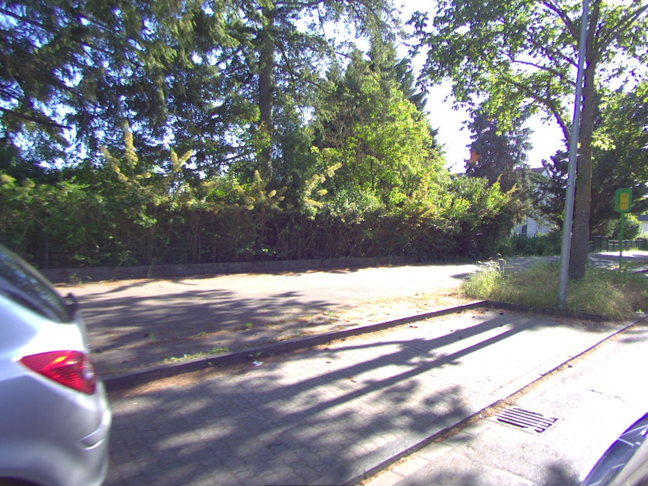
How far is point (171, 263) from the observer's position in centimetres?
870

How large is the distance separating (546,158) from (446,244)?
21.5 meters

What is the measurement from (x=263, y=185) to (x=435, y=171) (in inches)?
365

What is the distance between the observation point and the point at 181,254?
8.89 meters

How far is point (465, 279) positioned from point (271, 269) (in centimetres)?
492

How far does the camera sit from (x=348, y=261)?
12.4 meters

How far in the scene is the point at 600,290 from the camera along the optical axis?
821 centimetres

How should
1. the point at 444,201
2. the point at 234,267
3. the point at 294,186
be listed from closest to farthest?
the point at 234,267, the point at 294,186, the point at 444,201

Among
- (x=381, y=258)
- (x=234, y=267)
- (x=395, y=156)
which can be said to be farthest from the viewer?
(x=395, y=156)

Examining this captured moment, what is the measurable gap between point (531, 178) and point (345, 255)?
30084 millimetres

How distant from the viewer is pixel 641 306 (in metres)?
8.84

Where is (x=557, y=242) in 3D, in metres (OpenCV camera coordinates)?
(14.34, -0.01, 25.50)

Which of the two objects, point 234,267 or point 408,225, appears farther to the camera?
point 408,225

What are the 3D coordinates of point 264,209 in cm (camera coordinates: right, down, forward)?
(-156, -84, 1038)

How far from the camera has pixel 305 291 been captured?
754 centimetres

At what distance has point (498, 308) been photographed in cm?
768

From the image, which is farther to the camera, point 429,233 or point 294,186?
point 429,233

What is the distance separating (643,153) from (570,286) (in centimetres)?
1698

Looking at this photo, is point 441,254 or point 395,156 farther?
point 441,254

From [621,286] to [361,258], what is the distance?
655 cm

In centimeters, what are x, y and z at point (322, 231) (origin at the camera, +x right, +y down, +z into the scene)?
(-6, -34, 1164)

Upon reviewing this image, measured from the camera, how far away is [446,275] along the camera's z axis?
36.0ft

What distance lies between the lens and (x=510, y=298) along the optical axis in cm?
811
